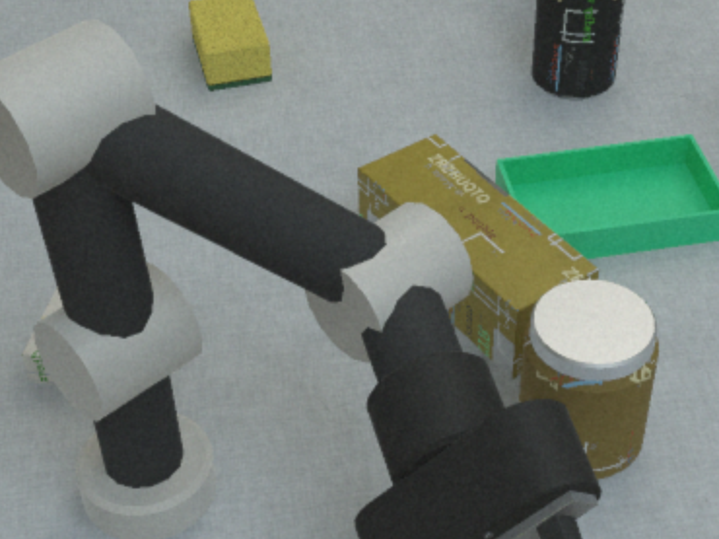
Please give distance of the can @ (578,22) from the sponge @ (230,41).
11.8 in.
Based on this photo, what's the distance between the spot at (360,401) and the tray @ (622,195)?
11.8 in.
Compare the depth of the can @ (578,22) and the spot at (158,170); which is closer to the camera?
The spot at (158,170).
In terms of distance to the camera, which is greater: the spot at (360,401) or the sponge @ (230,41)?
The sponge @ (230,41).
